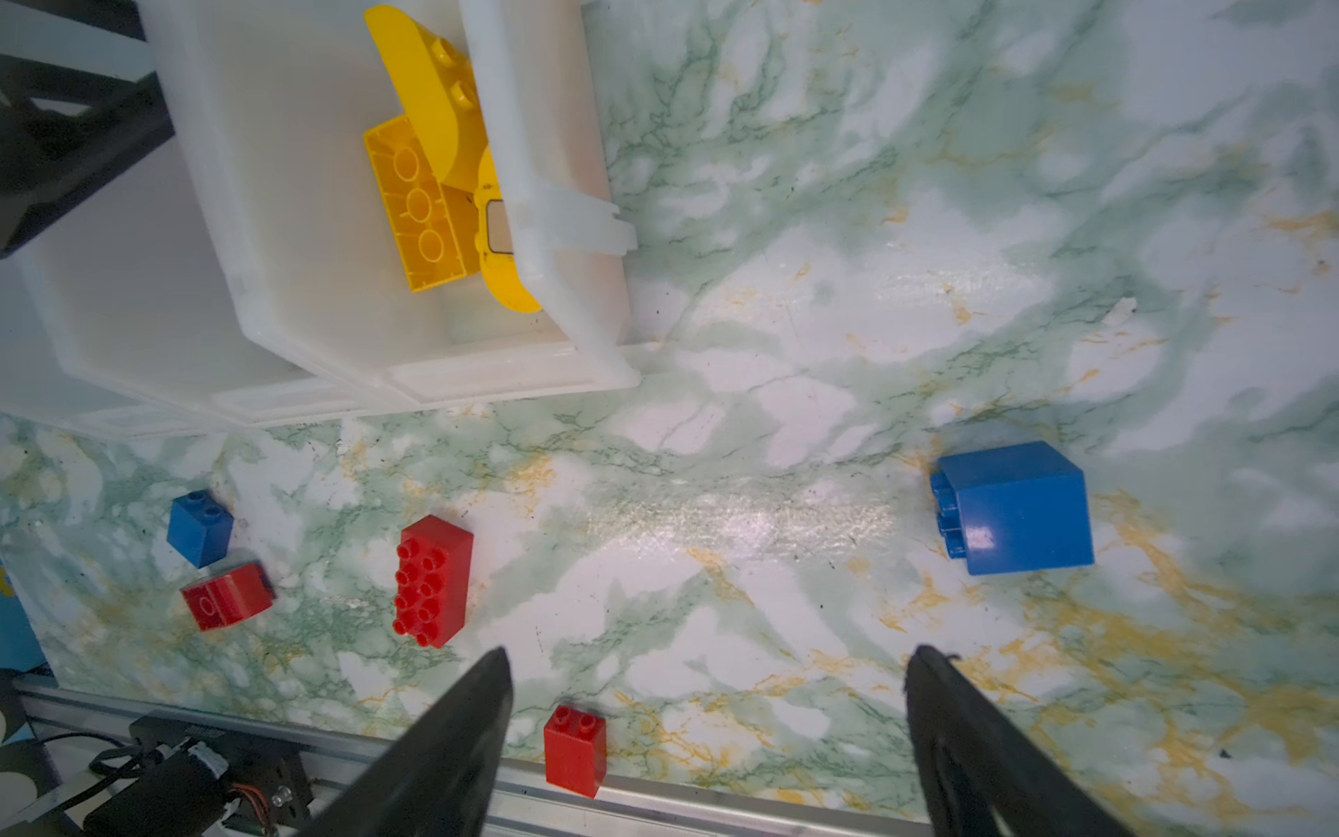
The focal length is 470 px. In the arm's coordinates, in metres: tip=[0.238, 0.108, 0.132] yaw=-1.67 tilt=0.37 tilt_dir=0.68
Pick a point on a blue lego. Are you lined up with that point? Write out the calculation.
Blue lego: at (1011, 495)
Going straight down, the gripper lands at: (773, 469)
Error right in the picture ≈ 0.082 m
Error up in the picture ≈ 0.009 m, after correcting for the viewing angle (in raw pixels, the point is below the landing spot)
Picture right, in the arm's axes = (cos(yaw), sin(yaw)) = (cos(-1.67), sin(-1.67)) = (-0.099, -0.995)
Picture up, in the arm's axes = (-sin(yaw), cos(yaw)) = (0.995, -0.099)
Move = error right * picture right + error up * picture up = 0.082 * (-0.099, -0.995) + 0.009 * (0.995, -0.099) = (0.001, -0.082) m
Target = tip + move = (0.238, 0.108) + (0.001, -0.082) = (0.239, 0.026) m
Length of the move = sqrt(0.001^2 + (-0.082)^2) = 0.082 m
Lined up (within 0.02 m)? 0.082 >= 0.02, so no
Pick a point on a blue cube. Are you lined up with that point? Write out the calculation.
Blue cube: at (202, 521)
Going straight down, the gripper lands at: (773, 469)
Error right in the picture ≈ -0.381 m
Error up in the picture ≈ -0.064 m
Picture right, in the arm's axes = (cos(yaw), sin(yaw)) = (cos(-1.67), sin(-1.67)) = (-0.099, -0.995)
Picture up, in the arm's axes = (-sin(yaw), cos(yaw)) = (0.995, -0.099)
Move = error right * picture right + error up * picture up = -0.381 * (-0.099, -0.995) + (-0.064) * (0.995, -0.099) = (-0.026, 0.385) m
Target = tip + move = (0.238, 0.108) + (-0.026, 0.385) = (0.212, 0.493) m
Length of the move = sqrt((-0.026)^2 + 0.385^2) = 0.386 m
Lined up (within 0.02 m)? 0.386 >= 0.02, so no
